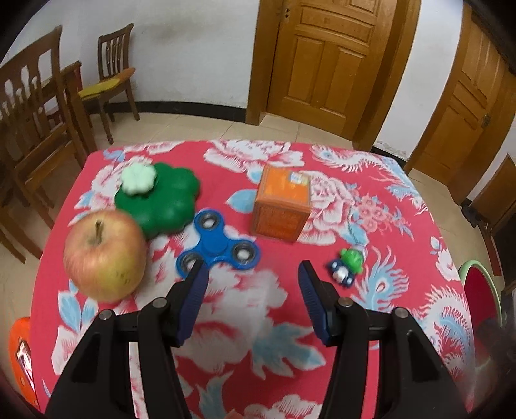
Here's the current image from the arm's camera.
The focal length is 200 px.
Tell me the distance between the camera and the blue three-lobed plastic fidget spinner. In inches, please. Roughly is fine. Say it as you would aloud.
Six inches

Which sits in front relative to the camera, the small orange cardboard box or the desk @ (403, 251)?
The small orange cardboard box

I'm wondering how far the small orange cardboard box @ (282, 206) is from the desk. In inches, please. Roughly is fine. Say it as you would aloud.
Seven inches

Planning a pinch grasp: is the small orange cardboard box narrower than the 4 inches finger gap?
Yep

